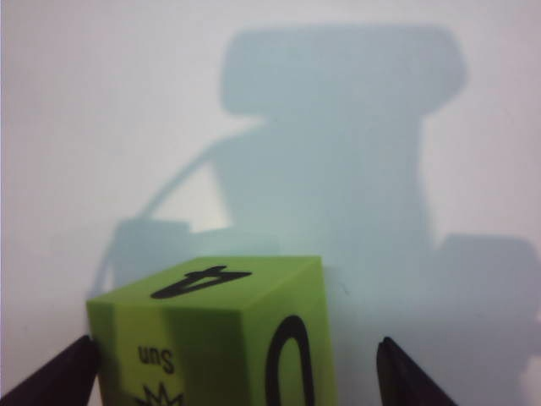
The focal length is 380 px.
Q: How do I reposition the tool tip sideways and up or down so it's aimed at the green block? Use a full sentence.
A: To aim the arm at the green block, jog it 0.001 metres left and 0.013 metres up.
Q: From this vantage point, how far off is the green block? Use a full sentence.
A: From the viewpoint of this photo, the green block is 0.085 metres away.
